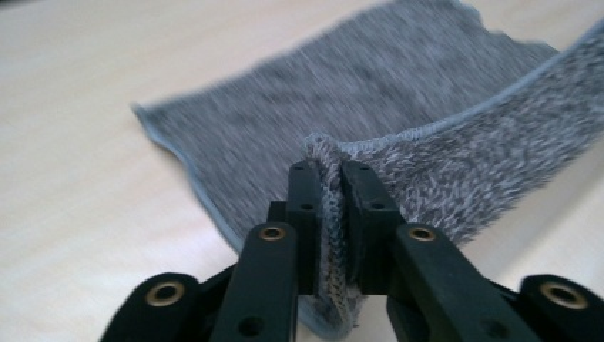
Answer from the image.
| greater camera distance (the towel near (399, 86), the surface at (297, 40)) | the surface at (297, 40) |
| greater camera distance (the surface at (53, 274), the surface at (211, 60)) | the surface at (211, 60) |
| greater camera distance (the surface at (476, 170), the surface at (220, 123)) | the surface at (220, 123) |
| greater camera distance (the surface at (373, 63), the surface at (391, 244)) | the surface at (373, 63) |
